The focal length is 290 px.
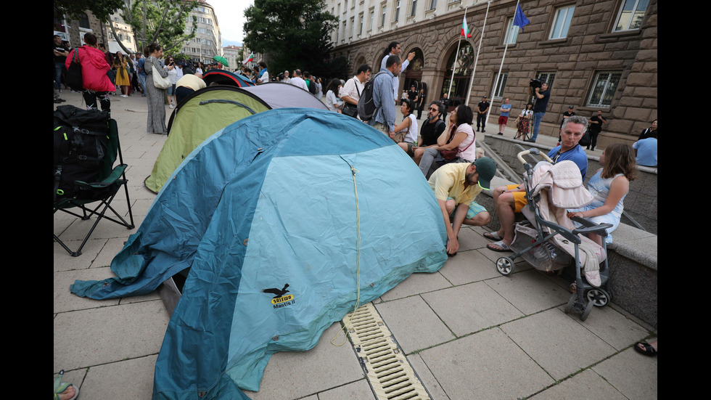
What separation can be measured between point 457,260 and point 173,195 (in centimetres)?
300

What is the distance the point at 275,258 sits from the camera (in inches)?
76.1

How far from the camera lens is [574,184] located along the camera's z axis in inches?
107

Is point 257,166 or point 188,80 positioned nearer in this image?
point 257,166

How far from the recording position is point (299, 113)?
2609mm

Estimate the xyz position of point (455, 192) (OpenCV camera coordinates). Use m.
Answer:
(1.20, -0.09, 3.40)

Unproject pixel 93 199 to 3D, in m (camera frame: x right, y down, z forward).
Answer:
(-2.53, -0.01, 2.76)

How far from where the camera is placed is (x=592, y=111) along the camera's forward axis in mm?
11289

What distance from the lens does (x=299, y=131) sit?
2361 mm

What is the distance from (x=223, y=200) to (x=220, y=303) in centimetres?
73

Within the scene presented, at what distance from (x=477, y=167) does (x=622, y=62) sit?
39.8ft

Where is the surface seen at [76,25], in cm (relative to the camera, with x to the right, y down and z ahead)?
(-2590, -1616, 2653)

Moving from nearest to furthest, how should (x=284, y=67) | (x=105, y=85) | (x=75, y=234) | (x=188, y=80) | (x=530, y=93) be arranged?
(x=75, y=234), (x=105, y=85), (x=188, y=80), (x=530, y=93), (x=284, y=67)

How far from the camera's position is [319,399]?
167 cm

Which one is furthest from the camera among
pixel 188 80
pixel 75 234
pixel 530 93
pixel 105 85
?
pixel 530 93

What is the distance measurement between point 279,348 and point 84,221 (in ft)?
10.2

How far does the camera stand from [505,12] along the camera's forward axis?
14.0m

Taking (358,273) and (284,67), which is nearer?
(358,273)

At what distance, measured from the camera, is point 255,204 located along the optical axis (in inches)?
77.5

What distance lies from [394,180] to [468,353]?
152cm

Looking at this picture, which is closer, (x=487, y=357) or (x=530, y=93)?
(x=487, y=357)

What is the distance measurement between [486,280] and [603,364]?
1063mm

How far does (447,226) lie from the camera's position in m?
3.20
